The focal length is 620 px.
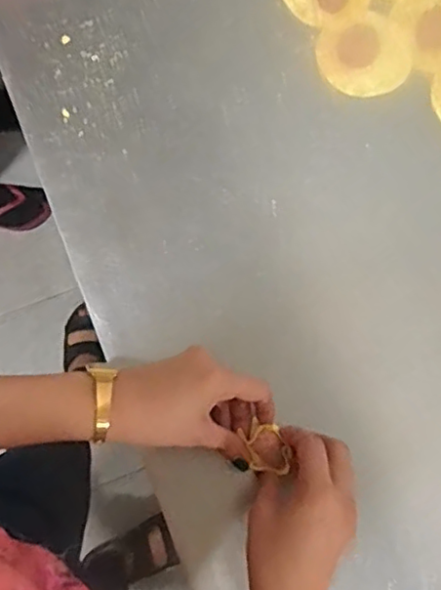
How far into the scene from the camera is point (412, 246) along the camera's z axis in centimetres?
52.5

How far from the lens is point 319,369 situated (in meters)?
0.501

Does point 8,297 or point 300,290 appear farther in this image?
point 8,297

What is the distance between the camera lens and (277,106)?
1.790ft

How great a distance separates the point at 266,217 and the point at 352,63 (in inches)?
6.40

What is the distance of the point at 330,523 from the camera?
0.384 m

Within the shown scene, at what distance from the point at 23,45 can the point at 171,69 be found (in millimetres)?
128

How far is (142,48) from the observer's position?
0.555m

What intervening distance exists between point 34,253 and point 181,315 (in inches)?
34.22

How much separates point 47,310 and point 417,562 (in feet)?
3.181

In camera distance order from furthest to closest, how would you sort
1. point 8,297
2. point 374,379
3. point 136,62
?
point 8,297
point 136,62
point 374,379

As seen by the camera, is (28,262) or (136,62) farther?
(28,262)

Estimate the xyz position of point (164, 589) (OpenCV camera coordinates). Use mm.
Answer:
(-102, 539, 1129)

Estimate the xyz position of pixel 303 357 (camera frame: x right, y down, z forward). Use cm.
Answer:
(6.8, 5.1, 50.3)

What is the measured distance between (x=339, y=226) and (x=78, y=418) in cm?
26.5

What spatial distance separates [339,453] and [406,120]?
0.968 ft

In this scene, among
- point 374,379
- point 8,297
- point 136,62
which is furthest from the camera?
point 8,297

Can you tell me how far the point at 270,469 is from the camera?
45.4 centimetres

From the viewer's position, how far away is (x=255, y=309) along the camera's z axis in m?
0.508

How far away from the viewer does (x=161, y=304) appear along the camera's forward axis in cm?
50.5

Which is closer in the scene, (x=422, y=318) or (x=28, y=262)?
(x=422, y=318)

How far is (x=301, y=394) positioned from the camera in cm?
49.7

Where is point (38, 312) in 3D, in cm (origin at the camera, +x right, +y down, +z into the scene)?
(-36.8, 3.6, 127.4)
